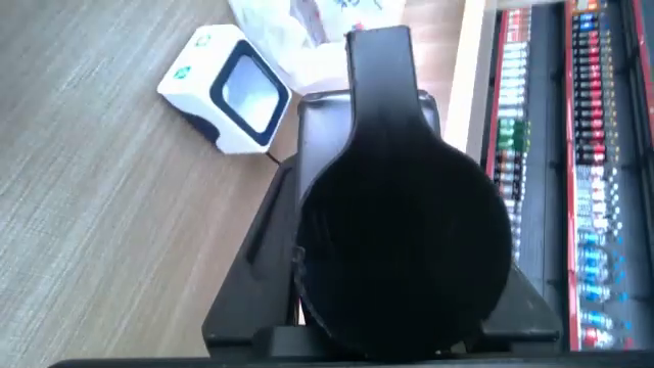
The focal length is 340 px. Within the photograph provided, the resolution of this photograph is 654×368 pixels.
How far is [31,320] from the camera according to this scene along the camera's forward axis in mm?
252

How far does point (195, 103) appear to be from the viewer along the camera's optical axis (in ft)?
1.06

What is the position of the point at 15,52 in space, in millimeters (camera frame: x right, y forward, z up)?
(-220, 234, 91)

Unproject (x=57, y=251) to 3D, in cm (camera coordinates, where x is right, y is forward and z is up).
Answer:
(-21.6, 26.4, -5.6)

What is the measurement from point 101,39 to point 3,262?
188 millimetres

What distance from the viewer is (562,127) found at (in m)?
0.59

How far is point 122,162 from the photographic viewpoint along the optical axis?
304 millimetres

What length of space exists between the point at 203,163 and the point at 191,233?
0.268 ft

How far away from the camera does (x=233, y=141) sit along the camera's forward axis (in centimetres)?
36.7

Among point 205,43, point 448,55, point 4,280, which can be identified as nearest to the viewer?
point 4,280

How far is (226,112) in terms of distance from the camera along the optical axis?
331mm

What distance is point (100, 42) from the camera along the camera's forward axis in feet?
0.92

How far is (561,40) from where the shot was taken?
681 mm

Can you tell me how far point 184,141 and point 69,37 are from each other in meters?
0.13

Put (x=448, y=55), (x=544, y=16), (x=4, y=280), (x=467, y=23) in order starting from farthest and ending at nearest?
(x=544, y=16) > (x=448, y=55) > (x=467, y=23) > (x=4, y=280)

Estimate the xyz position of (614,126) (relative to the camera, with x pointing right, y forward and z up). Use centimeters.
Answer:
(48.4, 56.3, 9.4)

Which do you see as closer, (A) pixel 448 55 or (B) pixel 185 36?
(B) pixel 185 36

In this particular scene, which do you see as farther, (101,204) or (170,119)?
(170,119)

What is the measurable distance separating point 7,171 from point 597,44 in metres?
0.89

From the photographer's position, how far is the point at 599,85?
606 millimetres

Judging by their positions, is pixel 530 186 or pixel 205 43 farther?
pixel 530 186

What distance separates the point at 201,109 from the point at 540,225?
52.0cm

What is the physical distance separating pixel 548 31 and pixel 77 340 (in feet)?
3.01
